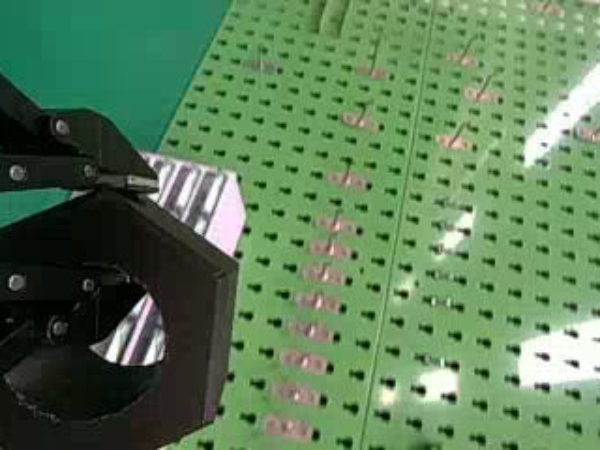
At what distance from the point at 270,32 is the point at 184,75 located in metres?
0.246

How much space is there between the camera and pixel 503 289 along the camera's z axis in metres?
0.698

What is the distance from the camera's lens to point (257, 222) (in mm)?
754

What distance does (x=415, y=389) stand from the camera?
2.106 feet

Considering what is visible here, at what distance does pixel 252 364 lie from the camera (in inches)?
25.42

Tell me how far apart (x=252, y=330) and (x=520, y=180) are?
1.986 feet

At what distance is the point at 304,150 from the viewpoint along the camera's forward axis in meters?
0.830

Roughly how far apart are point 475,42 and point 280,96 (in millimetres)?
505

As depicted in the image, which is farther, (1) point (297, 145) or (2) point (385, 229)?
(1) point (297, 145)

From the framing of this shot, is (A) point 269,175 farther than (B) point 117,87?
Yes

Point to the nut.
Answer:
[188,282]

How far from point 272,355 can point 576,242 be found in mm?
601

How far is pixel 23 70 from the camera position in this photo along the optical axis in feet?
1.589

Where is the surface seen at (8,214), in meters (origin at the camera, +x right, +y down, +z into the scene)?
(-0.356, -0.013, 0.510)

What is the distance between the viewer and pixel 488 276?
2.322ft

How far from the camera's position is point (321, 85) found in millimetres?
899

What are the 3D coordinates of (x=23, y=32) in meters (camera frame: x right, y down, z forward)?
(-0.313, -0.218, 0.473)

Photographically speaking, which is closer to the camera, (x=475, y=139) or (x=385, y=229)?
(x=385, y=229)
